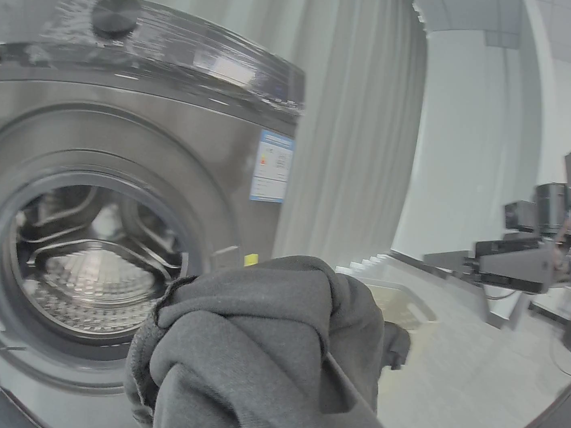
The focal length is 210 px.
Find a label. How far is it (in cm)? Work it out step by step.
Pixel: (270, 167)
Edges: (266, 202), (278, 133)
Size in the image = √((278 − 266)² + (202 − 133)²) = 70 px
True size ≈ 11.2 cm
Depth = focal length × true size ÷ size in the image = 210 × 11.2 ÷ 70 = 33.6 cm
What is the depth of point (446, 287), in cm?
169.5
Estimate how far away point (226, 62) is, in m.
0.223
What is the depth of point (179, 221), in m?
0.267
